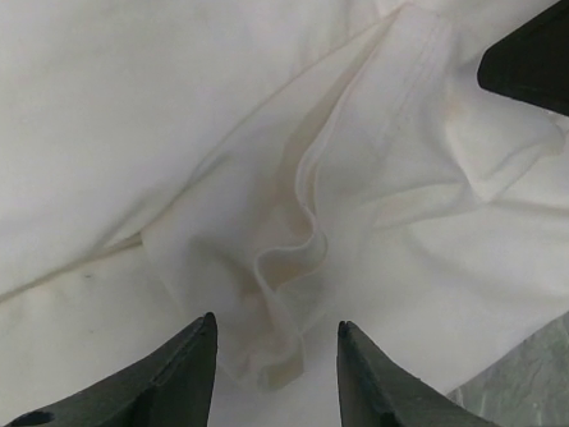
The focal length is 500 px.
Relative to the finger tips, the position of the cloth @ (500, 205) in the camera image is higher.
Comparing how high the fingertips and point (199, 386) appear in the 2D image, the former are higher.
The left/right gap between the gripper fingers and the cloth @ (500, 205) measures 10.2 cm to the right.
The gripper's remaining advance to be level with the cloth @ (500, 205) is 9.5 cm.
